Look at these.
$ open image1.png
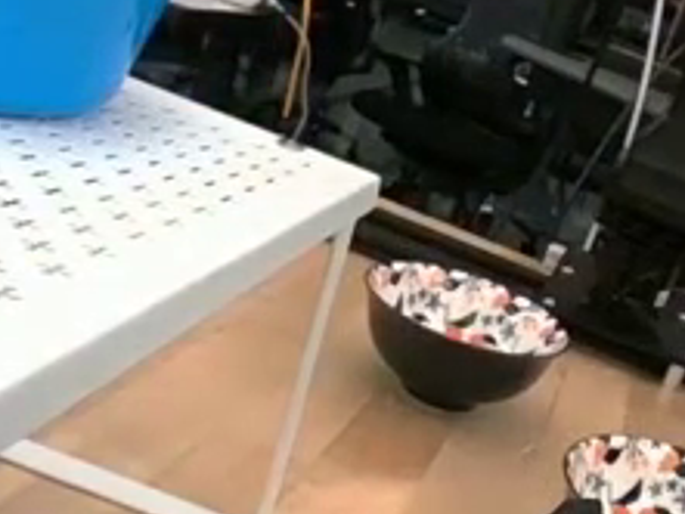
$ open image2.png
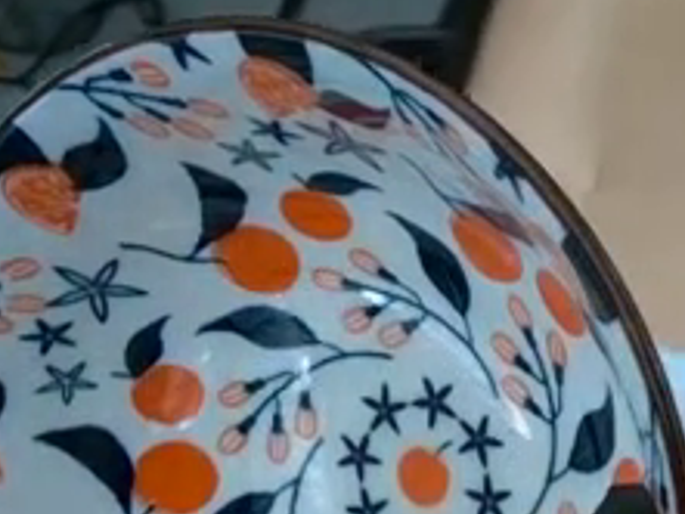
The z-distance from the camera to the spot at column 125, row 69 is 0.142 m.
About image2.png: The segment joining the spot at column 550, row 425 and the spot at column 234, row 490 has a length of 0.056 m.
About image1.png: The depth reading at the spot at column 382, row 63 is 3.237 m.
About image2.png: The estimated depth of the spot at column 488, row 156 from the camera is 0.110 m.
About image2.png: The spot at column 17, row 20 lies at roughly 2.601 m from the camera.
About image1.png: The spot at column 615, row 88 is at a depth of 1.244 m.
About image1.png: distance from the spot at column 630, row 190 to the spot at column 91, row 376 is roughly 0.559 m
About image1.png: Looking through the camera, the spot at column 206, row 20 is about 2.354 m away.
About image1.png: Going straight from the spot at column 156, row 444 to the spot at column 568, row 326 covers 0.387 m.
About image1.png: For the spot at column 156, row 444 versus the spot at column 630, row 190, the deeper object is the spot at column 630, row 190.
